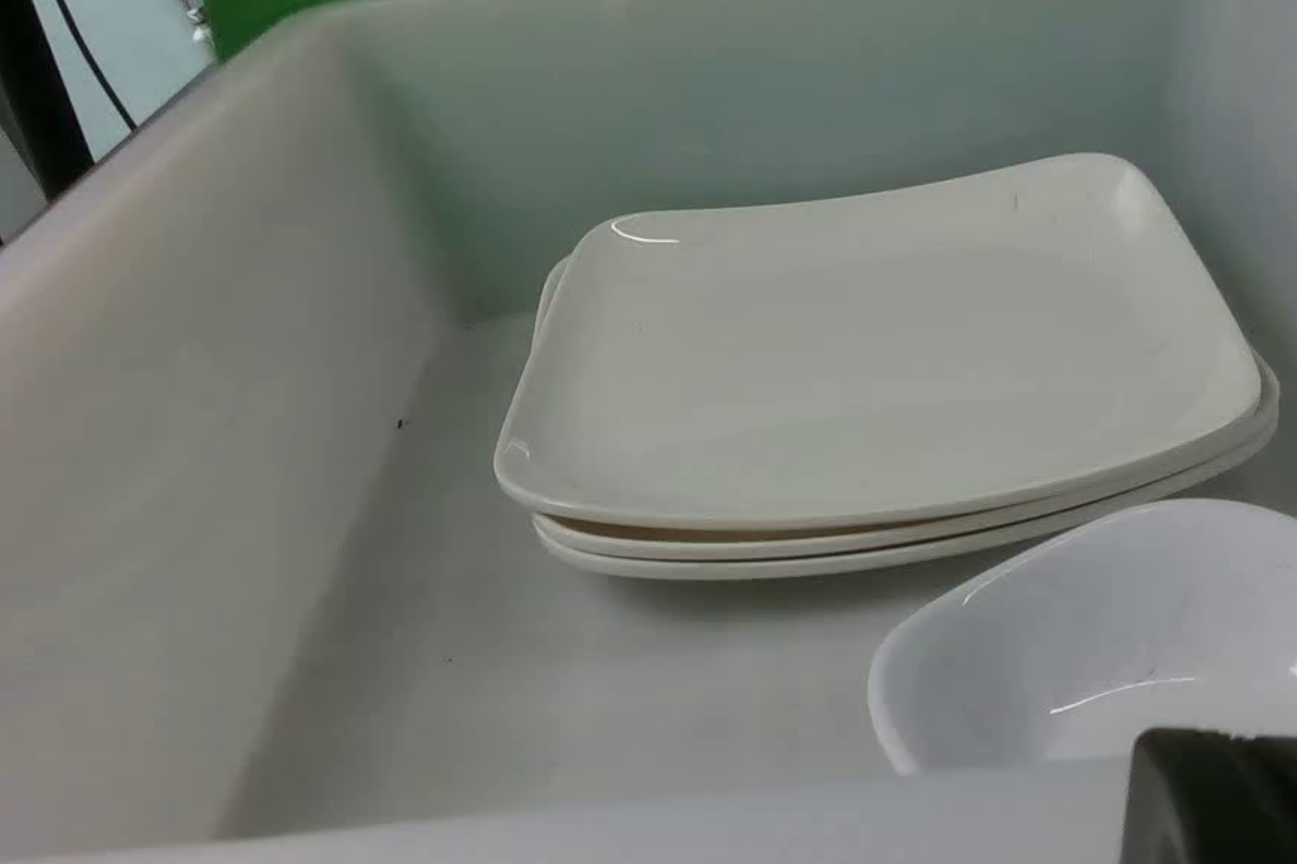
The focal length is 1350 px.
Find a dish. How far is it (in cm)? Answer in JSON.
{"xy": [777, 343], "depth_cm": 47.6}
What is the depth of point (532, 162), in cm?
58.3
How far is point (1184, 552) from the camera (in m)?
0.30
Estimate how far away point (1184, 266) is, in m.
0.45
